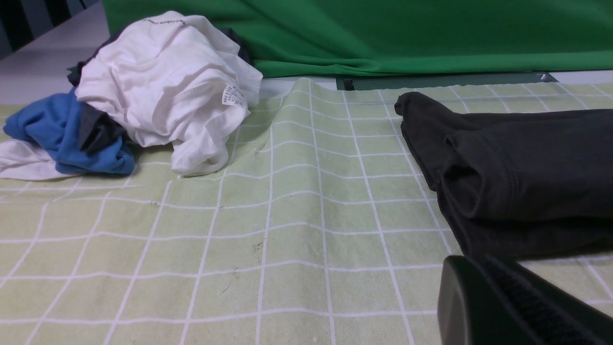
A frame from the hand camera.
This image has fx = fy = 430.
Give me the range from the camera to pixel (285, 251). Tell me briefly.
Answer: From where the picture was taken, pixel (285, 251) is about 320 mm away.
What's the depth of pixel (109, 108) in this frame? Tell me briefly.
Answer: Relative to the camera, pixel (109, 108) sits at a depth of 427 mm.
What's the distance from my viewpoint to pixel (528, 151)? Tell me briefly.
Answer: The camera sees pixel (528, 151) at a depth of 333 mm.
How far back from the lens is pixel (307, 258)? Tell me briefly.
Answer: The depth of pixel (307, 258) is 314 mm.
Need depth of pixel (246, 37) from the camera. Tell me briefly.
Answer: Pixel (246, 37) sits 602 mm from the camera.
